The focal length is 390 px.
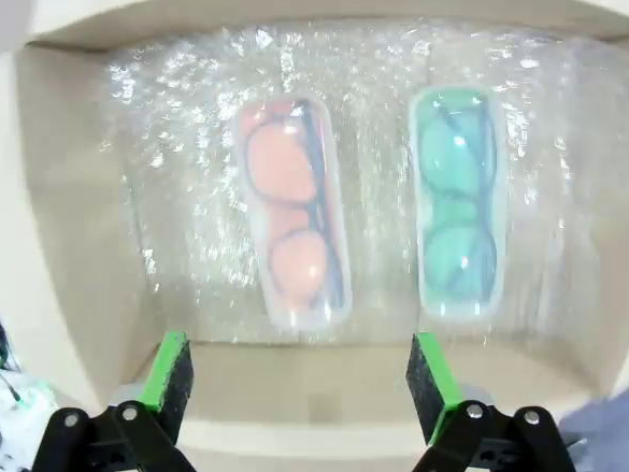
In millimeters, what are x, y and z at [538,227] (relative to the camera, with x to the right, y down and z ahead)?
(168, -7, 258)

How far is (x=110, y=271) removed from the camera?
9.77 inches

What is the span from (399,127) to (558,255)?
16.4 cm

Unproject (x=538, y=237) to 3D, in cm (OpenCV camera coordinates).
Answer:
(17.0, 0.0, 26.1)

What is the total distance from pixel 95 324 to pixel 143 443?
18.2 centimetres

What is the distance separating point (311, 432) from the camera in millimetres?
225

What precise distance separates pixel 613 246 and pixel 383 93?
0.619ft

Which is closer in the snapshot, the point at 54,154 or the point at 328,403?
the point at 54,154

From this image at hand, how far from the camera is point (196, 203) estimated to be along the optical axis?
0.269 metres

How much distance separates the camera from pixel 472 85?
0.751 feet

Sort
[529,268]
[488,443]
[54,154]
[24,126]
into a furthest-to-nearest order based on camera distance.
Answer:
[529,268], [54,154], [24,126], [488,443]

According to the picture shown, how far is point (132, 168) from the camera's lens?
26.0cm

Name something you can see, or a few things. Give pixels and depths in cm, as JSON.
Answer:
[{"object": "box", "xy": [66, 217], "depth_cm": 20.3}]

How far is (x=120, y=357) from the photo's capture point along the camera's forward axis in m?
0.251

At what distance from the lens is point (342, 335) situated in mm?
307

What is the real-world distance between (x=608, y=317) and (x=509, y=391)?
90 mm

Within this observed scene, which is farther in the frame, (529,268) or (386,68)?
(529,268)

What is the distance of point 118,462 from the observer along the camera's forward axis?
84 mm
